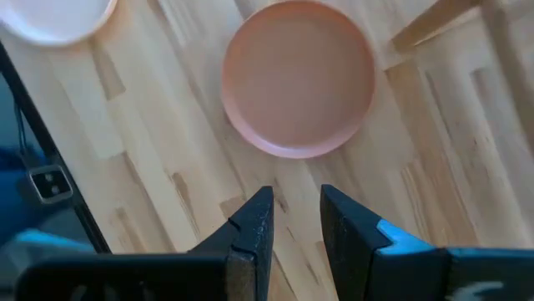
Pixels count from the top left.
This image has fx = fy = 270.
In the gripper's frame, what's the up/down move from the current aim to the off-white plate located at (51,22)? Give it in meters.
up by 0.092 meters
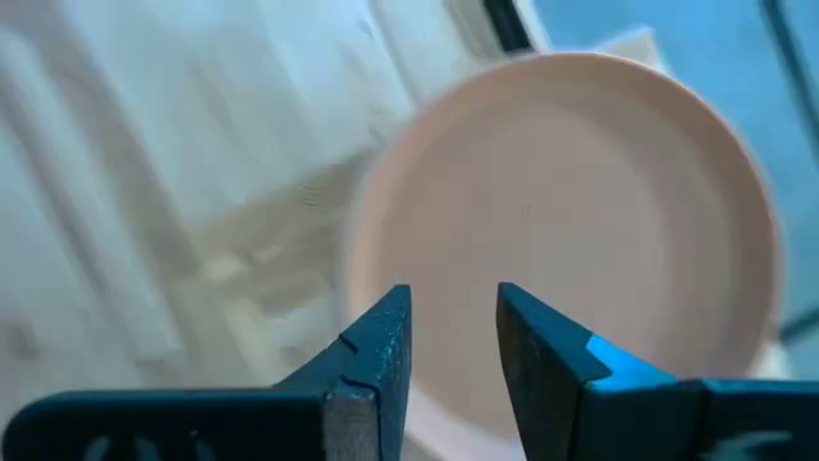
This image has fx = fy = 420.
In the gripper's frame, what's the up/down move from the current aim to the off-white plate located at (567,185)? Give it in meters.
up by 0.009 meters
